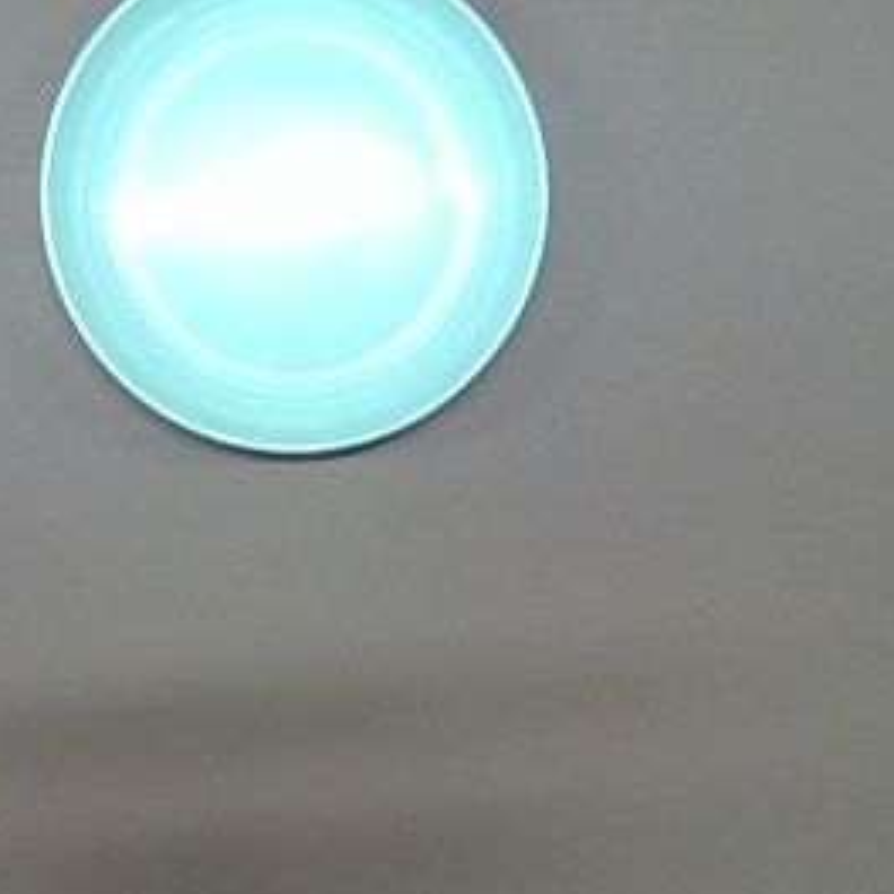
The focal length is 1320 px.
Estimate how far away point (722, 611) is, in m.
0.550
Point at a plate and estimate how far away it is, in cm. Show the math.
Pixel: (296, 164)
Edge pixels: (42, 194), (546, 194)
Apparent size = 546 − 42 = 504 px
True size ≈ 19.7 cm
Distance from the camera = focal length × true size ÷ apparent size = 1320 × 19.7 ÷ 504 = 51.6 cm
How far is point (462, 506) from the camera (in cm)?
54.5
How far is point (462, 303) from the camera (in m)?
0.525
